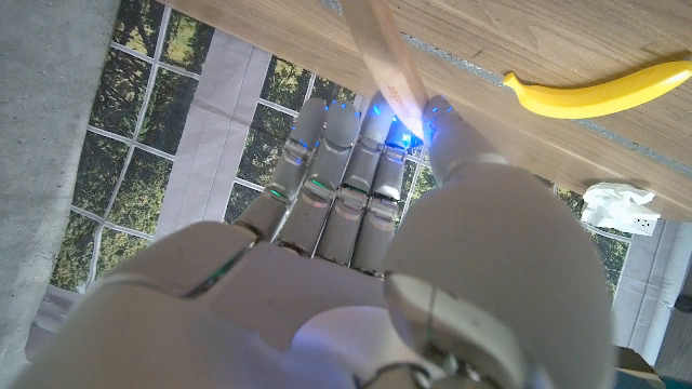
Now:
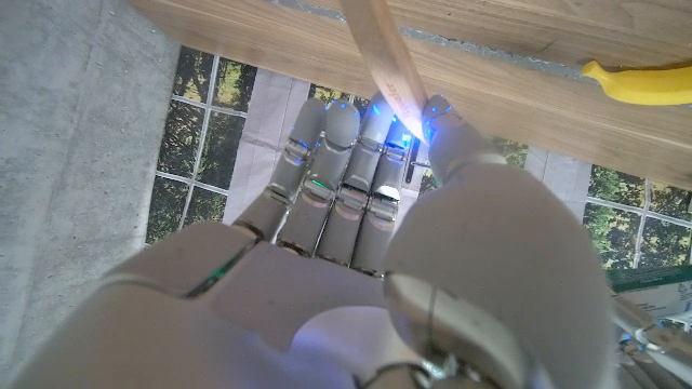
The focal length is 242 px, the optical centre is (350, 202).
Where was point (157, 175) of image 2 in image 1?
[89, 130]
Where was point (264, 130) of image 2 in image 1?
[218, 96]
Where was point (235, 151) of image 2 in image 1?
[184, 115]
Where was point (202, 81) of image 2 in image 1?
[149, 32]
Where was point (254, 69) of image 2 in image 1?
[211, 29]
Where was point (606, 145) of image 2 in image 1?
[525, 150]
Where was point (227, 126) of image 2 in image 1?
[177, 87]
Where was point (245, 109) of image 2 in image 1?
[199, 71]
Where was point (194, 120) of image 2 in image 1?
[137, 74]
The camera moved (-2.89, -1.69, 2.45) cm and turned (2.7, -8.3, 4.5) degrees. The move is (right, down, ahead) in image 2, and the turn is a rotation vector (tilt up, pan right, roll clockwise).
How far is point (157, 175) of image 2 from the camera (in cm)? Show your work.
In image 1: (89, 130)
Lens distortion: small
Without the rotation = (89, 130) rotated by (-2.7, 8.3, -4.5) degrees = (153, 167)
Parallax in y = 167 − 175 = -8 px, too small to triangulate
Depth ≈ 67.4 cm
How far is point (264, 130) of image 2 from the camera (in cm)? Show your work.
In image 1: (218, 96)
Lens distortion: small, but non-square pixels can throw off triangulation
Depth ≈ 63.5 cm
